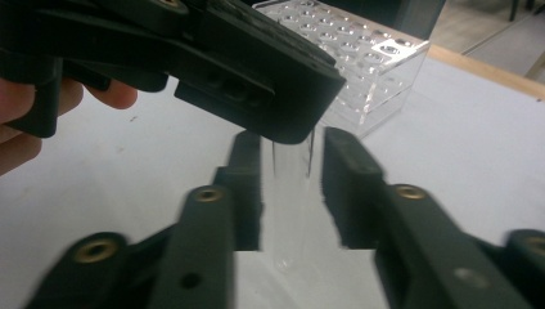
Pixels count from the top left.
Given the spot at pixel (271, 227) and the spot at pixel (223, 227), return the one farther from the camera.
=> The spot at pixel (271, 227).
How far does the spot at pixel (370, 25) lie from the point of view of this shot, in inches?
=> About 10.6 inches.
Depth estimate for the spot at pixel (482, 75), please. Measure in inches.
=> About 15.6 inches.
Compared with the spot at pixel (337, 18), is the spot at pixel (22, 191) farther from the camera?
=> No.
